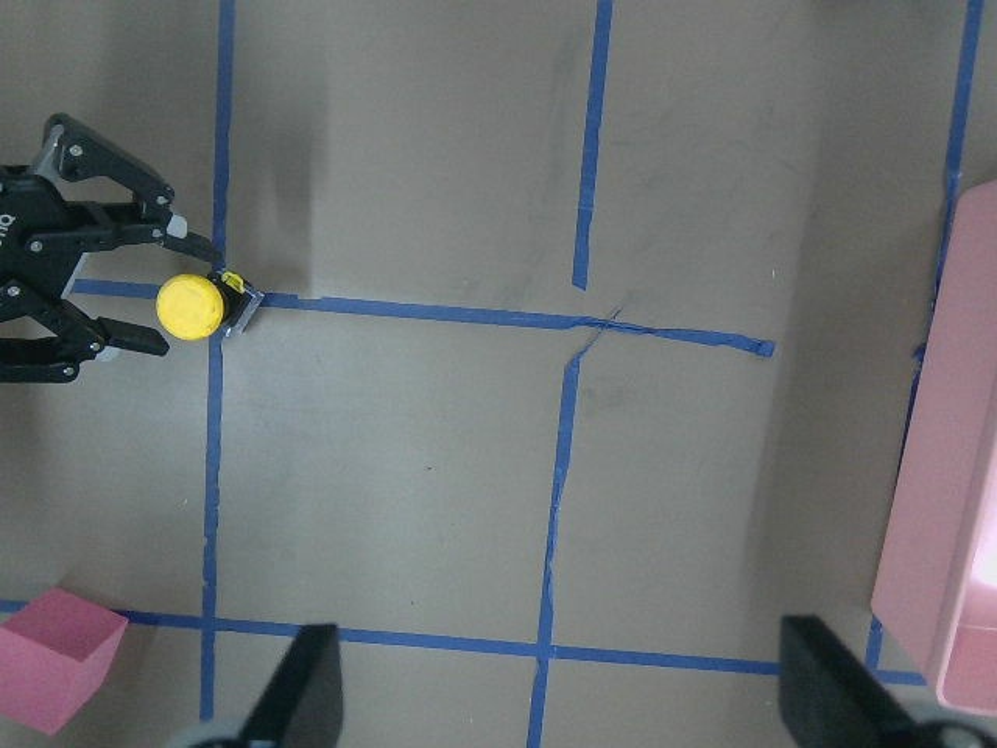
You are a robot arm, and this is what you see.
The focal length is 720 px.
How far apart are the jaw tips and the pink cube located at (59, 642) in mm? 447 mm.
